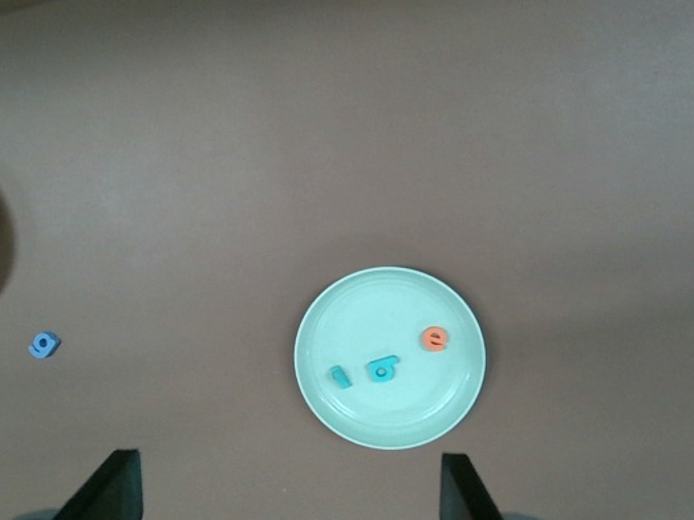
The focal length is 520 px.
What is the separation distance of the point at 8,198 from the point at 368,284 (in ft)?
1.378

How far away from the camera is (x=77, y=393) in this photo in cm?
59.1

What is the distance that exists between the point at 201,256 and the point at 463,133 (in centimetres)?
30.7

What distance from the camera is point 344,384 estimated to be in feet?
1.825

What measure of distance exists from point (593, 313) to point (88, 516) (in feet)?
1.733

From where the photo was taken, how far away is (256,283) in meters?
0.560

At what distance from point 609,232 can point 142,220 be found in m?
0.493

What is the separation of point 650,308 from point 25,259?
0.686 meters

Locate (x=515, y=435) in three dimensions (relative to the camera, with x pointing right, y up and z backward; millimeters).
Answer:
(183, -192, -556)

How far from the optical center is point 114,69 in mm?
546

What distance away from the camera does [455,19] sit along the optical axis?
51.6 centimetres

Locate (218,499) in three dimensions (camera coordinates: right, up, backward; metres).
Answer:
(-0.153, -0.285, -0.593)

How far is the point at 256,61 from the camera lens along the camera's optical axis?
0.534m

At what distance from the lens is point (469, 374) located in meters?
0.540

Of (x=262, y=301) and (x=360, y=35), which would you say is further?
(x=262, y=301)

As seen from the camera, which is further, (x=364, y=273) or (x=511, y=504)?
(x=511, y=504)

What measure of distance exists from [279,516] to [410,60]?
52.7 centimetres

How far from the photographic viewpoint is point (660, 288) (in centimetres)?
52.9

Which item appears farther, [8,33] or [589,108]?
[8,33]

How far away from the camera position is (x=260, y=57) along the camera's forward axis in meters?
0.533

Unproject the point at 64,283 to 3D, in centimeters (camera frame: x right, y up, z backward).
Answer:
(-32.6, -2.7, -57.7)
